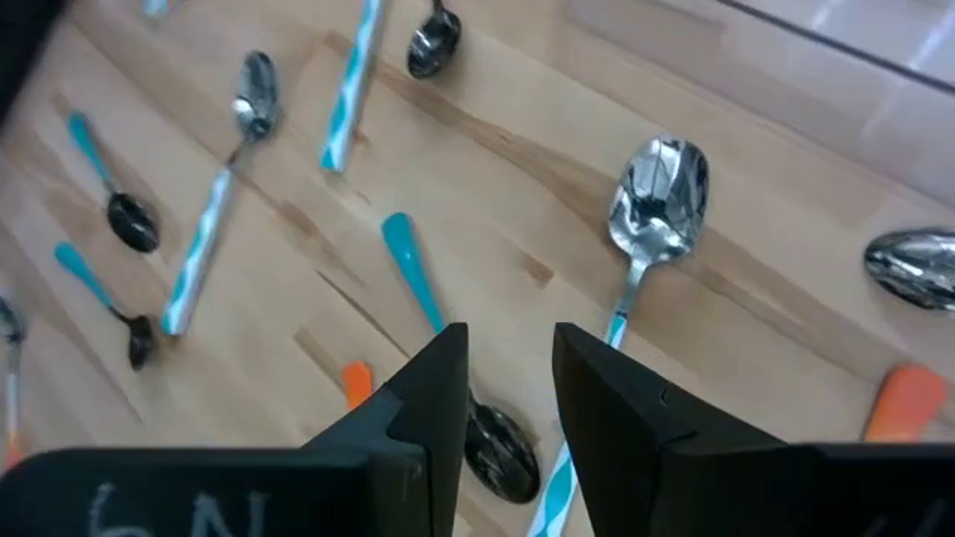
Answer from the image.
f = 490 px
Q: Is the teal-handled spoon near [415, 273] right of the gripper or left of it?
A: From what I can see, left.
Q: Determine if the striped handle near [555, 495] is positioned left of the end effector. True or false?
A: false
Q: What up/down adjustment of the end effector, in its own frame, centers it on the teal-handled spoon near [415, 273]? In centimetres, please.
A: It's 4.6 centimetres down.
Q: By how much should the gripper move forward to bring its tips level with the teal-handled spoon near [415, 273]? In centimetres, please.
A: 16.0 centimetres from the fingertips.
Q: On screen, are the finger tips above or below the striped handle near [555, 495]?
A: In the shot, the finger tips are above the striped handle near [555, 495].
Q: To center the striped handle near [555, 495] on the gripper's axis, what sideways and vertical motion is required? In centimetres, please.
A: Move the gripper 2.7 centimetres right and 12.5 centimetres down.
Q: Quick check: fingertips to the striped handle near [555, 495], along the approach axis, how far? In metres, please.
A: Approximately 0.078 metres.
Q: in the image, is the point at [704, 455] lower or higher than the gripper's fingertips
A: In the image, the point at [704, 455] appears lower than the gripper's fingertips.
